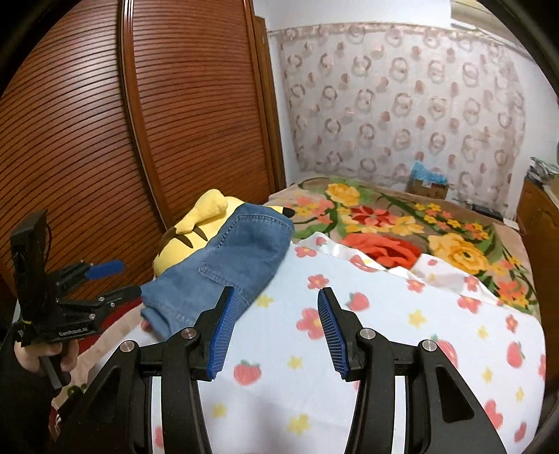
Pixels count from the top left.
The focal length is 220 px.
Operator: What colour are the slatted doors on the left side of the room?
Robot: Brown
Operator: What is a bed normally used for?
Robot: Sleeping or resting
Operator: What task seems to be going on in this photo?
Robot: A piece of clothing is being handled or folded on a bed.
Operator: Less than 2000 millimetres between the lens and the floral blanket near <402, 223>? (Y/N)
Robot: Y.
